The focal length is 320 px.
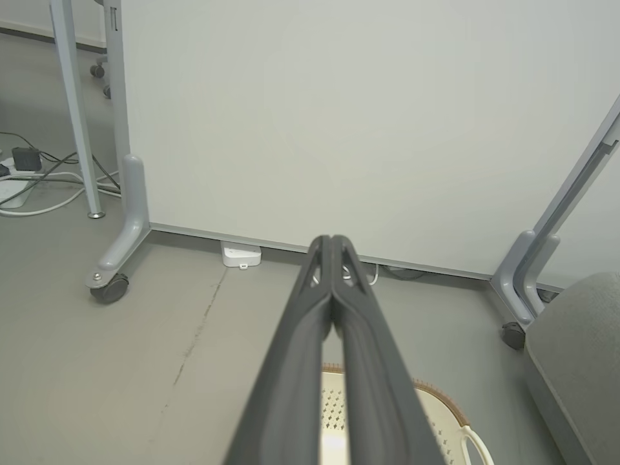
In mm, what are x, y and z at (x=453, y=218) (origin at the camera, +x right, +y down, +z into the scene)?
(353, -35, 747)

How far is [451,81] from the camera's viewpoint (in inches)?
22.64

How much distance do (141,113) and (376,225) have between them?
0.559 metres

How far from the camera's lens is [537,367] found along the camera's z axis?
0.568 m

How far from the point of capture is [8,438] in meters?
0.464

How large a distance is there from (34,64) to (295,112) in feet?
6.622

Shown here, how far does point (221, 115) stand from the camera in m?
0.635

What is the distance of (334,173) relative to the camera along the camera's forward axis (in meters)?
0.695

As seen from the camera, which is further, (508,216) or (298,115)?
(508,216)

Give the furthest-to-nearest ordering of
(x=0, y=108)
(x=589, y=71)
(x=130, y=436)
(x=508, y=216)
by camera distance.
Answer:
(x=0, y=108) → (x=508, y=216) → (x=589, y=71) → (x=130, y=436)

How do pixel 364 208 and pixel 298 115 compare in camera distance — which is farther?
pixel 364 208

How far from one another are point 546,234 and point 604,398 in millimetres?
456

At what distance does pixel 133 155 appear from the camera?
692 mm

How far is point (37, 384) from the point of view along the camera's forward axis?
532 millimetres

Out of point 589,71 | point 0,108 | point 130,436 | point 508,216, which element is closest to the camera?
point 130,436

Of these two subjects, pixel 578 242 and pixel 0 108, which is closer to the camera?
pixel 578 242

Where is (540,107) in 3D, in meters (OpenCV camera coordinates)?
(0.473, -0.258, 0.590)

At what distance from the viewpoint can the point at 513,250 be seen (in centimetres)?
79.7

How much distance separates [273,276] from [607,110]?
84.3 cm

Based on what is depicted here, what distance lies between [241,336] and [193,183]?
0.349 metres

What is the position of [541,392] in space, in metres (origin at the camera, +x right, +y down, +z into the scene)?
(0.442, 0.309, 0.560)

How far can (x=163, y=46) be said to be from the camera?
0.571 m

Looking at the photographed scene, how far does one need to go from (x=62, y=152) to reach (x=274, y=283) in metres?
0.937
